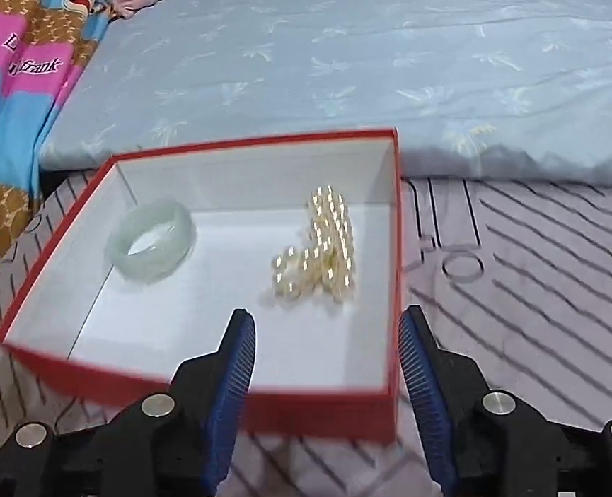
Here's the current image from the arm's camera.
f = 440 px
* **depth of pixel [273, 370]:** 10 in
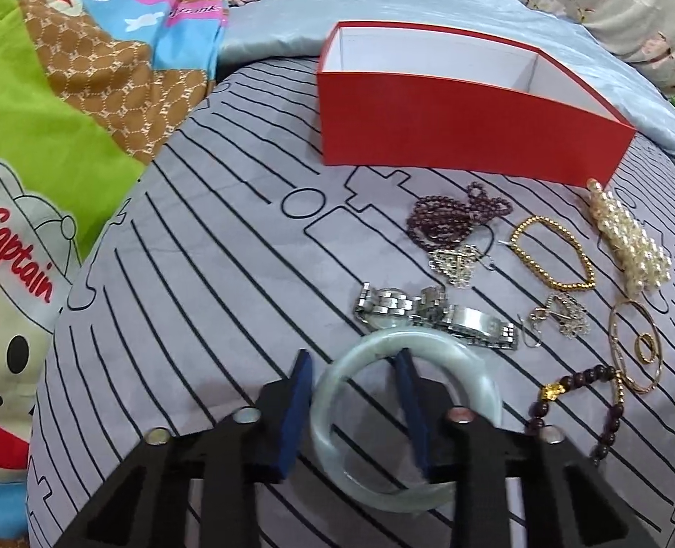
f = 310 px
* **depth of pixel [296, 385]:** 4 in
